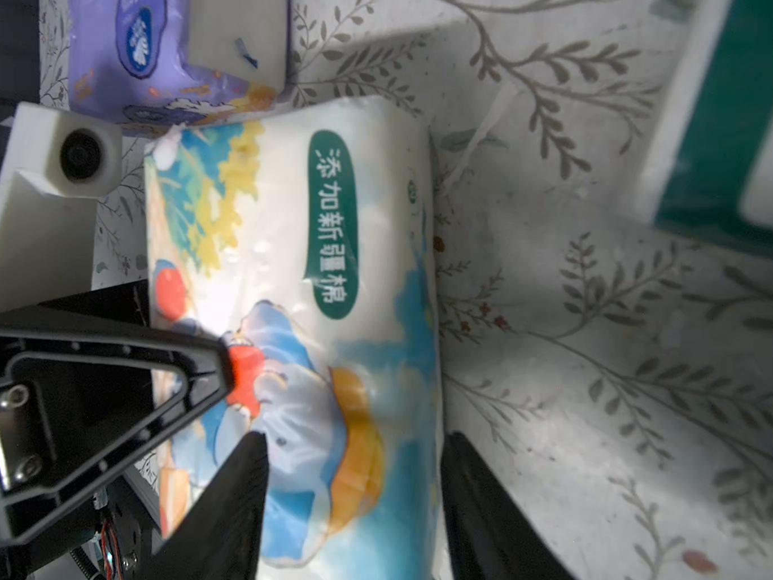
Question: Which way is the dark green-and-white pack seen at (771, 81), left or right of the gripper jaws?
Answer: right

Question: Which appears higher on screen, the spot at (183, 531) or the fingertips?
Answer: the fingertips

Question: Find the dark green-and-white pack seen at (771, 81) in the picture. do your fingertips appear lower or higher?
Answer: lower

